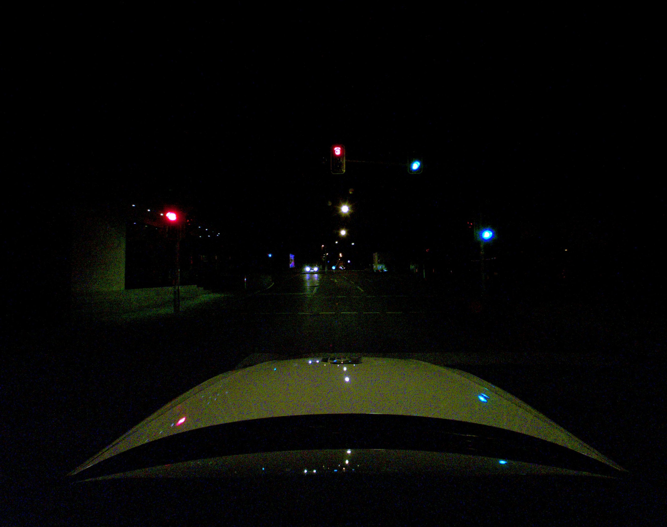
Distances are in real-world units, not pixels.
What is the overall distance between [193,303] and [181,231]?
2.92 m

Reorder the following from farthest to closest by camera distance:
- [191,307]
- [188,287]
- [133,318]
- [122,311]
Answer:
[188,287], [191,307], [122,311], [133,318]

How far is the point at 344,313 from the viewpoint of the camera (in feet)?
25.2

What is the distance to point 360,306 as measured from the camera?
29.8 ft

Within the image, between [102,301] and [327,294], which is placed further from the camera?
[327,294]

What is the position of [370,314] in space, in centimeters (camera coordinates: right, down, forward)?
(97, 156, 748)

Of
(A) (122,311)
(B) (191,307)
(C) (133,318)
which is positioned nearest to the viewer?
(C) (133,318)

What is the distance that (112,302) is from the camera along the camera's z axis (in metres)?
7.38

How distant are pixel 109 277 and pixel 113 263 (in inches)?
16.8

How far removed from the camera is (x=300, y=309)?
8448 millimetres

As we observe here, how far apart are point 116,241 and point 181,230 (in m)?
1.72

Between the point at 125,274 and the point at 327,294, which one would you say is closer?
the point at 125,274

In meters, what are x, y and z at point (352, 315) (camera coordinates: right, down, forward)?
(0.44, 1.57, 7.44)

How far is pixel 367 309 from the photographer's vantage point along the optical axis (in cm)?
835

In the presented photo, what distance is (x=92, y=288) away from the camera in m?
6.78

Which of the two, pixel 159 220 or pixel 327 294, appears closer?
pixel 159 220

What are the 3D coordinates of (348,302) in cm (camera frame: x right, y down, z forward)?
(41, 157, 977)

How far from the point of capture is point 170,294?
986 centimetres

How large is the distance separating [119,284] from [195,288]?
3945 mm

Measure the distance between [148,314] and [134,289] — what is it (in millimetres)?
1275

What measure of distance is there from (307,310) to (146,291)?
5.68 metres

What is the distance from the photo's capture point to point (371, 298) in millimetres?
10979

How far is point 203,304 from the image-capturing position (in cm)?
937
